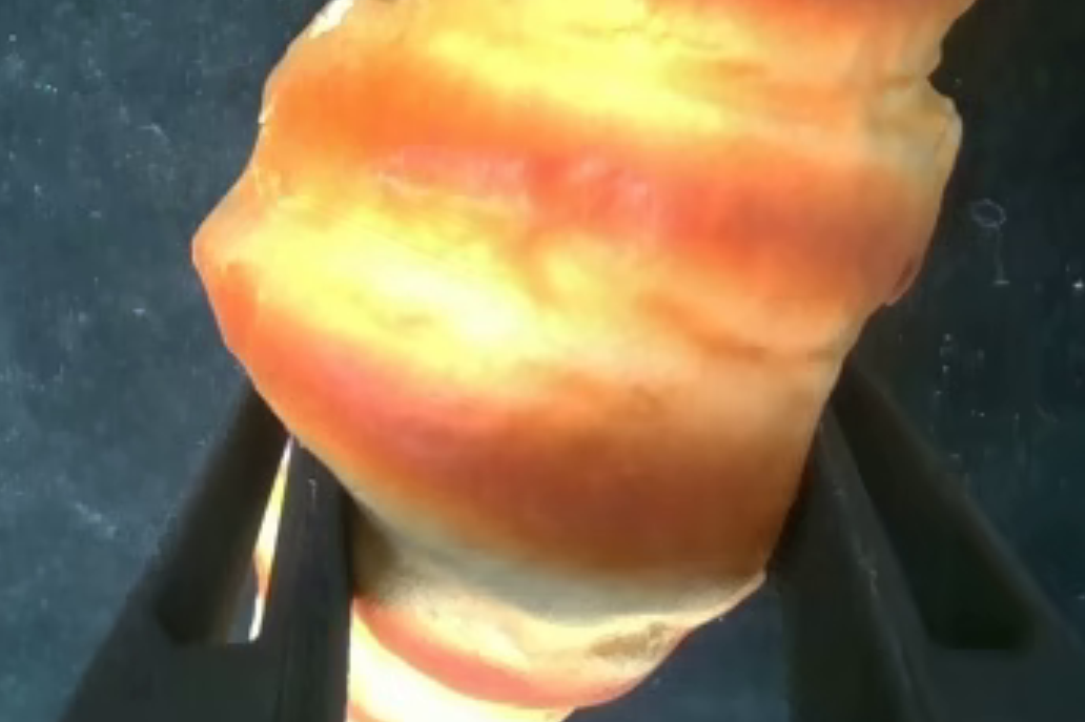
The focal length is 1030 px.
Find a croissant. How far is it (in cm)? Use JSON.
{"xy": [591, 266], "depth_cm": 9.3}
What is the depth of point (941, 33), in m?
0.100
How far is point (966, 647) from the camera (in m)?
0.095
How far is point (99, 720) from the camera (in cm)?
8.3
